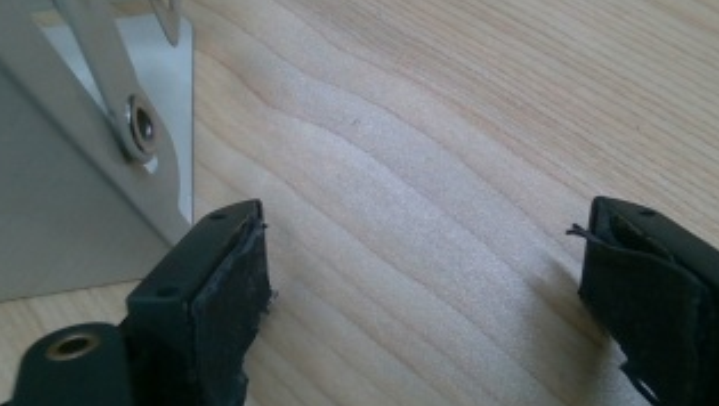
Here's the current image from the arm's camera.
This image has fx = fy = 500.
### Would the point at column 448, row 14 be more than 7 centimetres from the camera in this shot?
Yes.

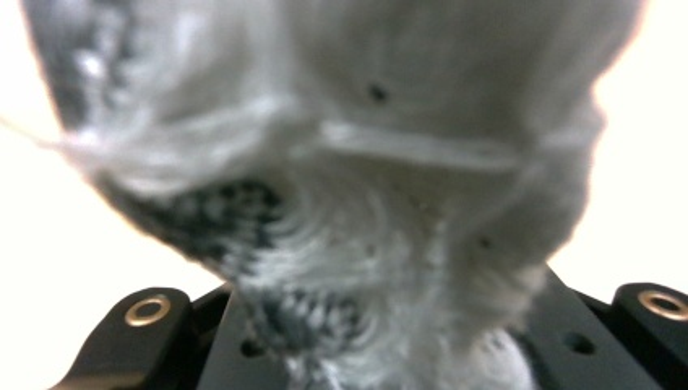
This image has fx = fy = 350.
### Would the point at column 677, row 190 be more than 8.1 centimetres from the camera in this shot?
Yes.

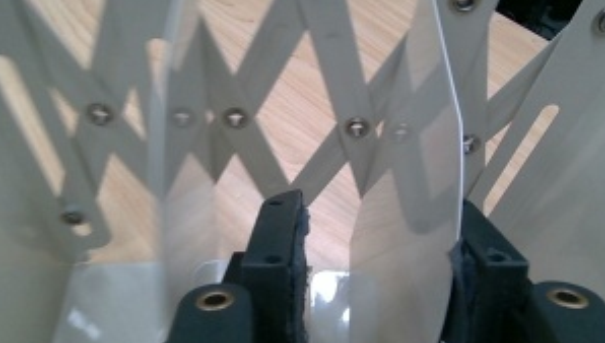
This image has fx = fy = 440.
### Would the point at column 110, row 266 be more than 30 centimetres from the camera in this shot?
No.

